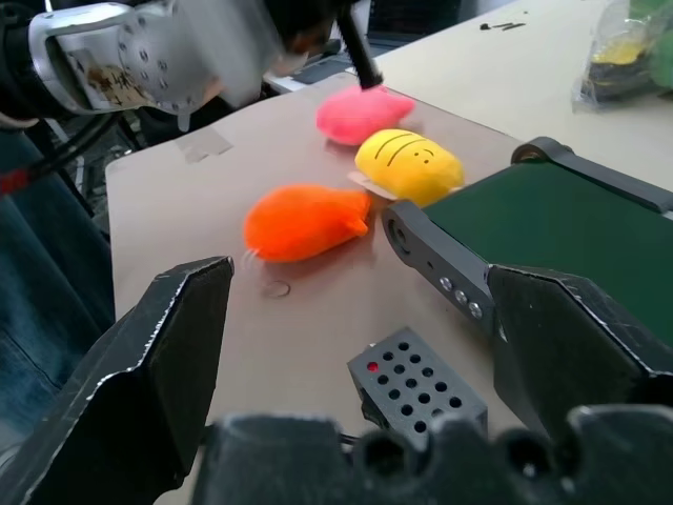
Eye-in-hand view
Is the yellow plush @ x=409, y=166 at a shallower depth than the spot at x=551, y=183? no
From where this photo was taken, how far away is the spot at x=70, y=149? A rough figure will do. Close to 30 cm.
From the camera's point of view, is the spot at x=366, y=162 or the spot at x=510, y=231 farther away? The spot at x=366, y=162, by depth.
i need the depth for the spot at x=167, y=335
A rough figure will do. I'd say 6 cm.
